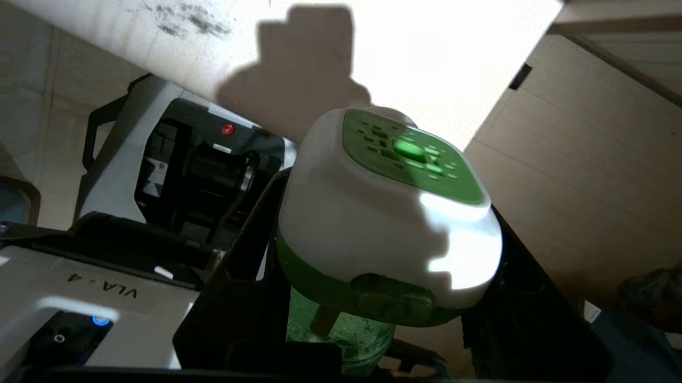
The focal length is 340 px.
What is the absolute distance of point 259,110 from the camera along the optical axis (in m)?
0.275

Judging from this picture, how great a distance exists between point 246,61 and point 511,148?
1070mm

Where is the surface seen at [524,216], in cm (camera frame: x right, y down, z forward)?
(65.3, 8.4, 123.4)

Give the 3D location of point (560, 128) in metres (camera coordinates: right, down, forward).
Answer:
(0.701, -0.208, 1.098)

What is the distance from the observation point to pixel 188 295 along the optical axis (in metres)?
0.352

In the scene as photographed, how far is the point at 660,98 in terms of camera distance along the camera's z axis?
1.061 meters

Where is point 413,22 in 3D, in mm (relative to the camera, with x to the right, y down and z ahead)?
(53, -129, 257)

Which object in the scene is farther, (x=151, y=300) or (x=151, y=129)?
(x=151, y=129)

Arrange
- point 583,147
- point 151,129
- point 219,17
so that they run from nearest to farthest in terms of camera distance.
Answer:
point 219,17 → point 151,129 → point 583,147

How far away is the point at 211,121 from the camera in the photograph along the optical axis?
2.553 feet

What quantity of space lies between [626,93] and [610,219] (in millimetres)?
458

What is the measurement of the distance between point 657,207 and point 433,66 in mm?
1428

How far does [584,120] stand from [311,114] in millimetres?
1147

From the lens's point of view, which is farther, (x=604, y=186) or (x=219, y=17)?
(x=604, y=186)

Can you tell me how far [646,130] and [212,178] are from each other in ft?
4.386

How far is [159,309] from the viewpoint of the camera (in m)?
0.321

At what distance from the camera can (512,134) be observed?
3.627 ft

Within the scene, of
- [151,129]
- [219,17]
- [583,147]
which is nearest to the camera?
[219,17]

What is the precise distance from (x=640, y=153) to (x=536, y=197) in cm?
35.4

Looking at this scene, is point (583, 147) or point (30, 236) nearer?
point (30, 236)

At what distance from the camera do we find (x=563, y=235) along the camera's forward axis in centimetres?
127.1

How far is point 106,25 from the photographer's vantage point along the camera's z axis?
0.251m

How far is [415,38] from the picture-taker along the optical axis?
26.1cm
